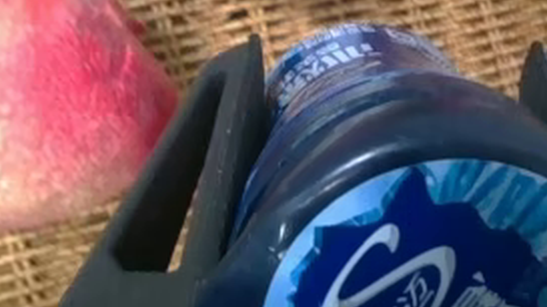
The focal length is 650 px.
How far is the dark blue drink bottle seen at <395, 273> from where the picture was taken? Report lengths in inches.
3.1
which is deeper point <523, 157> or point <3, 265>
point <3, 265>
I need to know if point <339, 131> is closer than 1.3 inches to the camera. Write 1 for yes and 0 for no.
0
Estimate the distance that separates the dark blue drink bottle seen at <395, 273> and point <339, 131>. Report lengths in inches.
0.7
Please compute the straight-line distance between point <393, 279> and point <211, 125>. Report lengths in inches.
2.1
